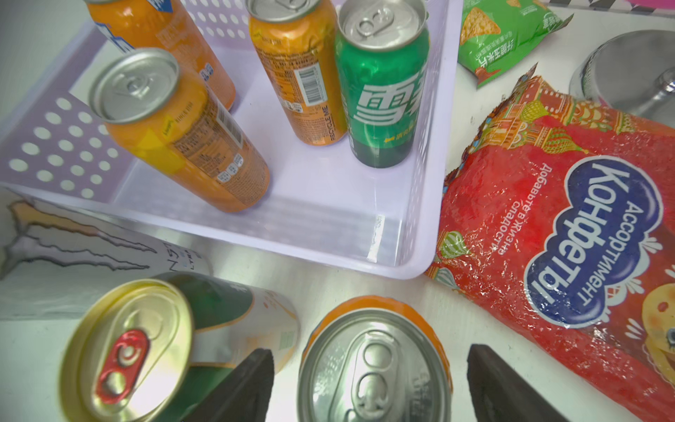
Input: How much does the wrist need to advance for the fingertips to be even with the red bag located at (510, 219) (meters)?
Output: 0.099 meters
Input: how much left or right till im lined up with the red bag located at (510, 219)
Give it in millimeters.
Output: right by 115 millimeters
